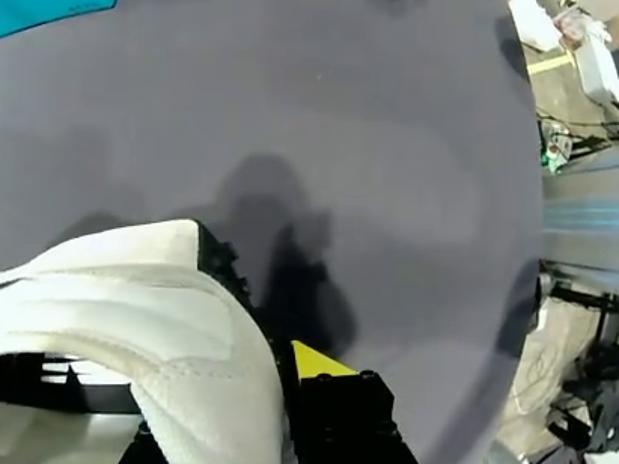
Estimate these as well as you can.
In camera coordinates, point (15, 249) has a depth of 0.282 m.
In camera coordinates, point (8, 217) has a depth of 0.278 m.
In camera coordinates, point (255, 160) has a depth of 0.330 m.
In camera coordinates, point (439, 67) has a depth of 0.364 m.
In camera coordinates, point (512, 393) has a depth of 1.342 m.
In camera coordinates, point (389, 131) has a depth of 0.354 m.
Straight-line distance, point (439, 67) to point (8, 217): 0.614 m.
